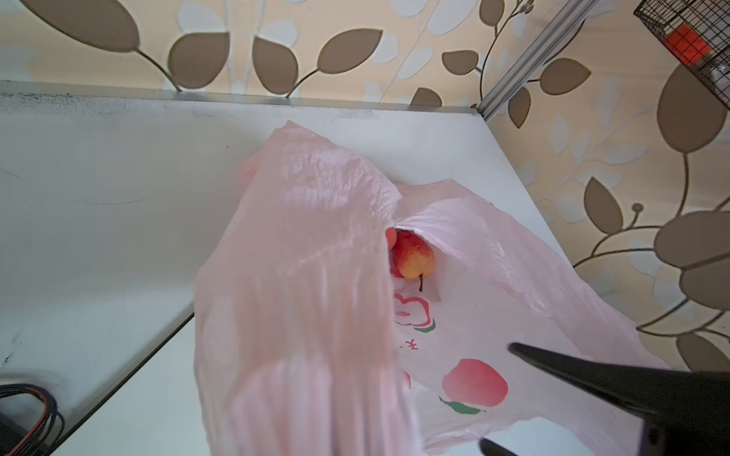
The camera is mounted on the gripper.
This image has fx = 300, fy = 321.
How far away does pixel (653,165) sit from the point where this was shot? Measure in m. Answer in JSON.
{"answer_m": 0.532}

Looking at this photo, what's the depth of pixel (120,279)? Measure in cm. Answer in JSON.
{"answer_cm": 29.9}

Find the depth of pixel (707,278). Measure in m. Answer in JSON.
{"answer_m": 0.502}

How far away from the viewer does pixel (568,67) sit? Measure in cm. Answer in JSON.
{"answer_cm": 61.4}

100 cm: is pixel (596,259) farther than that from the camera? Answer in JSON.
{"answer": false}

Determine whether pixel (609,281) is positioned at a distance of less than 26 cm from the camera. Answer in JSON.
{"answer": false}

